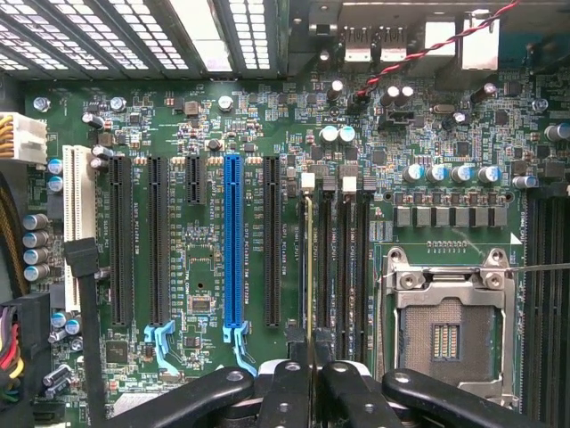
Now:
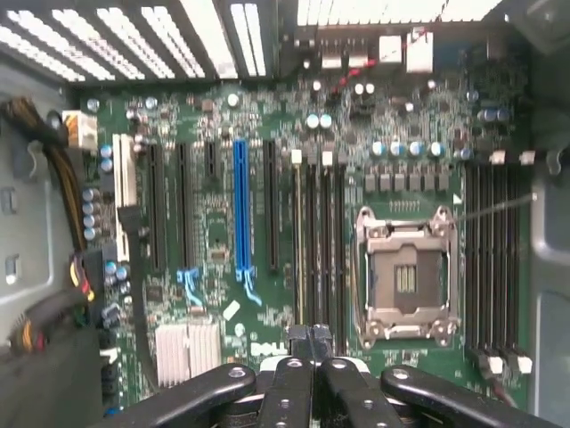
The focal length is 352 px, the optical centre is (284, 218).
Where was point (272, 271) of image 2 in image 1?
[272, 328]
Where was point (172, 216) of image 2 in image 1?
[142, 252]
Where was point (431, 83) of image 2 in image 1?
[489, 86]
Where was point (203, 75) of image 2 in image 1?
[185, 68]
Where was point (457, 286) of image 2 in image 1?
[512, 353]
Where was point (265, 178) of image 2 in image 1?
[265, 206]
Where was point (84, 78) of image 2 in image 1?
[26, 68]
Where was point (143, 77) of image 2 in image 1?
[106, 68]
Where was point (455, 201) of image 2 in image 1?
[513, 242]
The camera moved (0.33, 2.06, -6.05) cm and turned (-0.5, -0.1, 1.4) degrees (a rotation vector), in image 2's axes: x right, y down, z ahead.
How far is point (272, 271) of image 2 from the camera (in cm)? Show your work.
In image 1: (272, 328)
Lens distortion: small
Corrected for the turn = (272, 328) rotated by (0.5, 0.1, -1.4) degrees = (275, 325)
Shift in y = 325 - 271 = 54 px
Pixels from centre = 325 - 218 = 107 px
Depth = (focal length * move down - pixels from centre * move ahead) / shift = (352 * 2.06 - 107 * (-6.05)) / 54 = (725.12 - (-647.35)) / 54 = 1372.47 / 54 = 25.4 cm
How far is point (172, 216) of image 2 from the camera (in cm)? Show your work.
In image 1: (142, 252)
Lens distortion: small
Corrected for the turn = (142, 252) rotated by (0.5, 0.1, -1.4) degrees = (144, 252)
Shift in y = 252 - 216 = 36 px
Pixels from centre = 252 - 218 = 34 px
Depth = (focal length * move down - pixels from centre * move ahead) / shift = (352 * 2.06 - 34 * (-6.05)) / 36 = (725.12 - (-205.7)) / 36 = 930.82 / 36 = 25.9 cm
